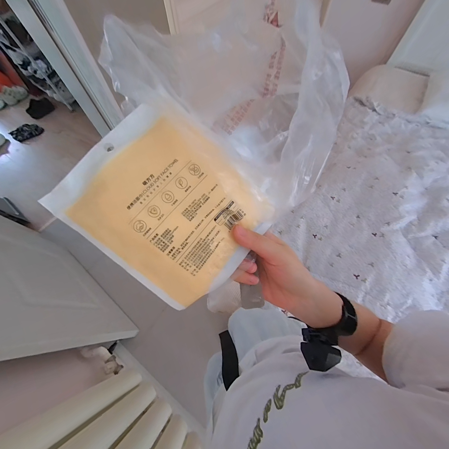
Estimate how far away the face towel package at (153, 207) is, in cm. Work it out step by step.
Edge pixels: (95, 145), (239, 265)
Physical size ≈ 16.7 cm
Apparent size = √((239 - 95)² + (265 - 145)²) = 187 px
Focal length ≈ 200 px
Distance = focal length × physical size / apparent size = 200 × 16.7 / 187 = 17.9 cm
